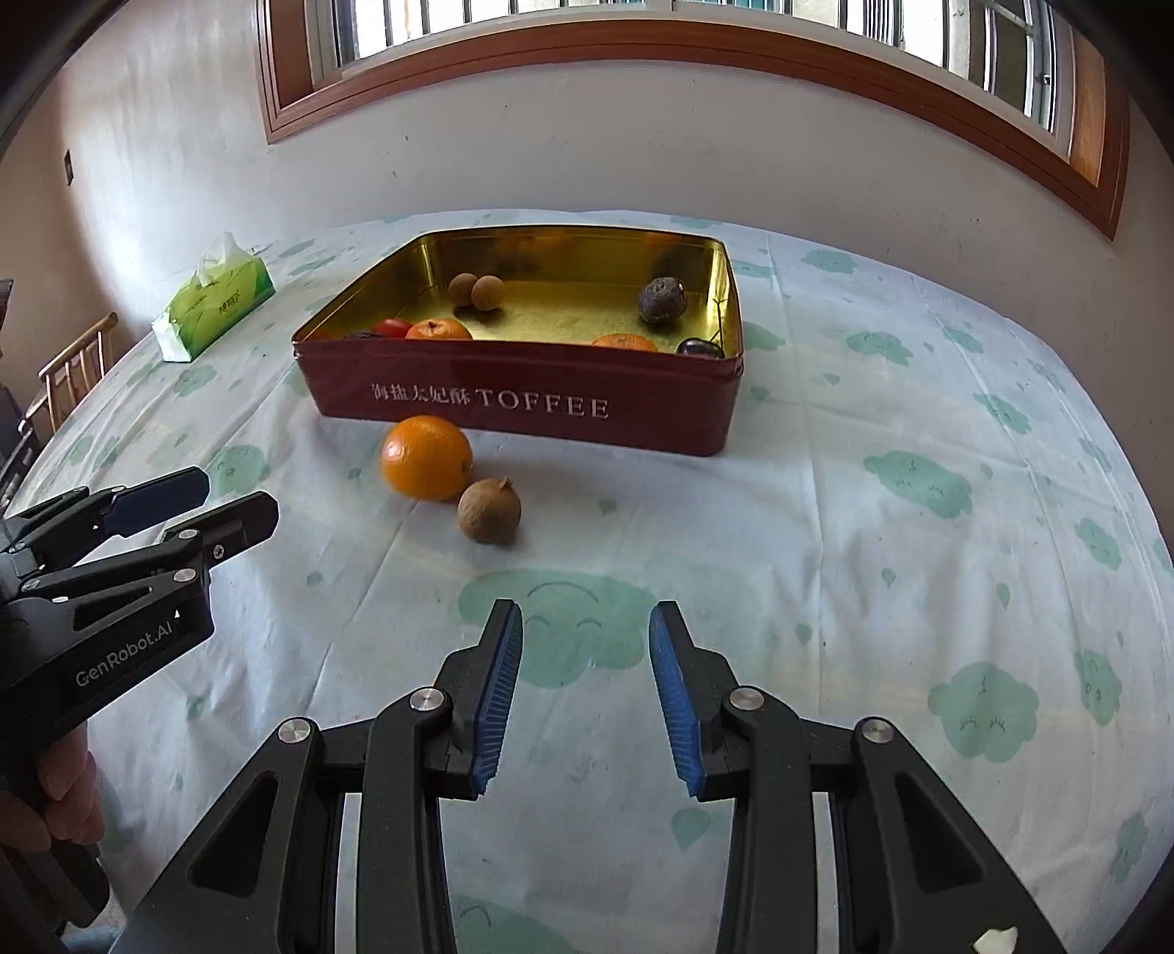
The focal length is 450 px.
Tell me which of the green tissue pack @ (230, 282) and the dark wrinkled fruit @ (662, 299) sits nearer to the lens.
dark wrinkled fruit
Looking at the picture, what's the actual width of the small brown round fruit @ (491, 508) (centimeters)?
2.3
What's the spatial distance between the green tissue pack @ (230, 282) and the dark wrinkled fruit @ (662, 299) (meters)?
0.437
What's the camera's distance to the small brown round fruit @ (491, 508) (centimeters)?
16.1
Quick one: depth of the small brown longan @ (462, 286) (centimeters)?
29.7
